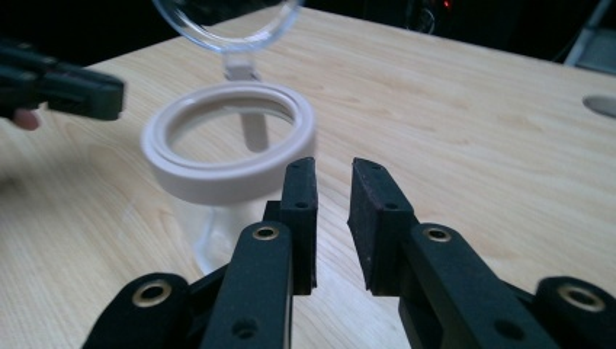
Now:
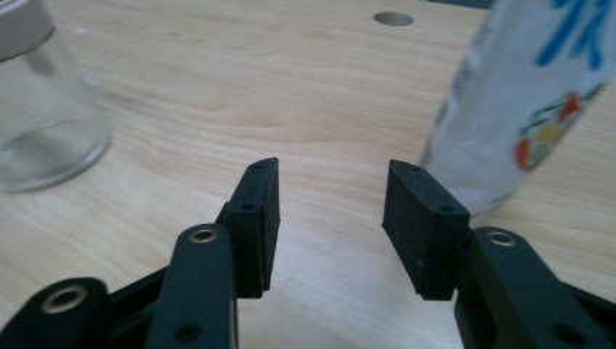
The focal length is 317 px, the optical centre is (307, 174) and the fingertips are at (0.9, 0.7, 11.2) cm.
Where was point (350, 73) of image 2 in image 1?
[577, 188]
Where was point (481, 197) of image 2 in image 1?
out of view
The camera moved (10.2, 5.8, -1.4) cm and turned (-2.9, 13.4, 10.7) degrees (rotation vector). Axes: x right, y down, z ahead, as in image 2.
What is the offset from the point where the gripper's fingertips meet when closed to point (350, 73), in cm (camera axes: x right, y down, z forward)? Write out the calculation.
In image 1: (577, 188)
Lens distortion: small
Corrected for the turn = (577, 188) rotated by (2.9, -13.4, -10.7) degrees = (466, 134)
Parallax in x = 466 - 350 = 116 px
Pixels from centre = 466 - 307 = 159 px
Depth = (focal length * move right - pixels from centre * move ahead) / parallax = (317 * 10.2 - 159 * (-1.4)) / 116 = (3233.4 - (-222.6)) / 116 = 3456 / 116 = 29.8 cm
Right of the camera = (x - centre x) * depth / focal length = (350 - 307) * 29.8 / 317 = 4.0 cm
Down from the camera = (y - centre y) * depth / focal length = (73 - 174) * 29.8 / 317 = -9.5 cm
From the fingertips = (right, down, depth) - fingertips = (4.0, -9.5, 29.8) - (0.9, 0.7, 11.2) = (3.1, -10.2, 18.6) cm
Between the fingers? no
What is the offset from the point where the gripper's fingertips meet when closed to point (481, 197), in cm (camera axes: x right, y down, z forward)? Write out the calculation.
In image 1: out of view, so can't triangulate
Depth ~ 13.6 cm
Right of the camera = (x - centre x) * depth / focal length = (481 - 307) * 13.6 / 317 = 7.5 cm
Down from the camera = (y - centre y) * depth / focal length = (197 - 174) * 13.6 / 317 = 1.0 cm
From the fingertips = (right, down, depth) - fingertips = (7.5, 1.0, 13.6) - (0.9, 0.7, 11.2) = (6.6, 0.3, 2.4) cm
Between the fingers? no
